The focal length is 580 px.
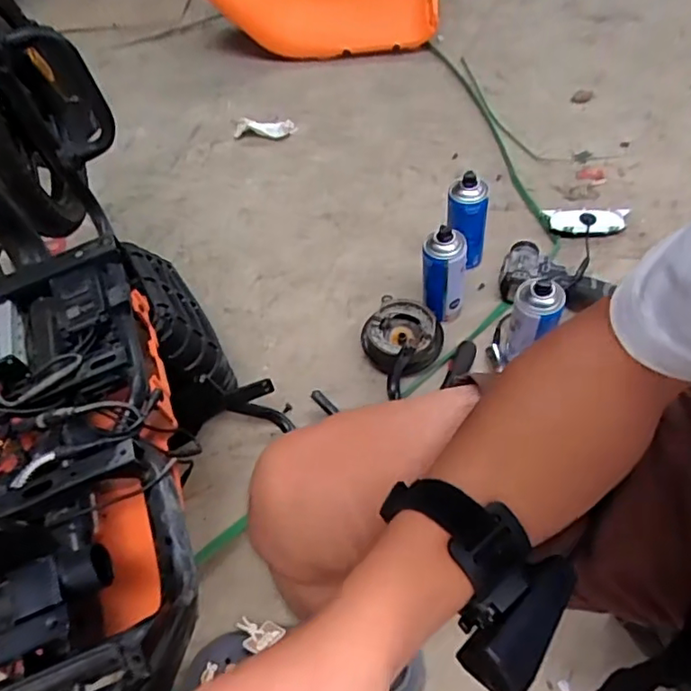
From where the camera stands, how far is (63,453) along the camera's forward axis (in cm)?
56.9

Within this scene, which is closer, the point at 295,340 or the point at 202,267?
the point at 295,340

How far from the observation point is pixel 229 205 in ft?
3.977

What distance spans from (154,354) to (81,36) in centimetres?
149.4

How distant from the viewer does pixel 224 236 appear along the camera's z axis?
1150 mm

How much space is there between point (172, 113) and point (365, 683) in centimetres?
144.9

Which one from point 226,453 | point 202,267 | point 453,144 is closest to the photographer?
point 226,453

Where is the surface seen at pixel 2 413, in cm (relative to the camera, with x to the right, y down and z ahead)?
(-36.0, 7.1, 60.7)

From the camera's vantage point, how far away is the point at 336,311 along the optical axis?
1.015 meters

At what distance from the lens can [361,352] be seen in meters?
0.953

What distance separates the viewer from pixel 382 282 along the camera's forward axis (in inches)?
41.30

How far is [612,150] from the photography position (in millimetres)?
1182

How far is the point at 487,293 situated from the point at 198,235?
0.587 metres

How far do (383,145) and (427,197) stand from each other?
197 millimetres

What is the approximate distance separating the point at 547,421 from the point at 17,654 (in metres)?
0.432

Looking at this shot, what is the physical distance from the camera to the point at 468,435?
0.300m

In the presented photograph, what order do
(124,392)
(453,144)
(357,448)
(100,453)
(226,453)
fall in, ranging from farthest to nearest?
(453,144) → (226,453) → (124,392) → (100,453) → (357,448)

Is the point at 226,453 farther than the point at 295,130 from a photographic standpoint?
No

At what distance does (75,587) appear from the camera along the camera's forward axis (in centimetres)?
47.3

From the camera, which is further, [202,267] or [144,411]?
[202,267]

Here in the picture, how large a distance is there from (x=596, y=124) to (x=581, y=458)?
3.802 ft

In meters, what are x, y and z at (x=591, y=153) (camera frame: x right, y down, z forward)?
(0.507, -0.396, 1.191)

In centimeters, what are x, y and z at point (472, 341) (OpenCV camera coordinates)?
(20.4, -0.6, 92.7)
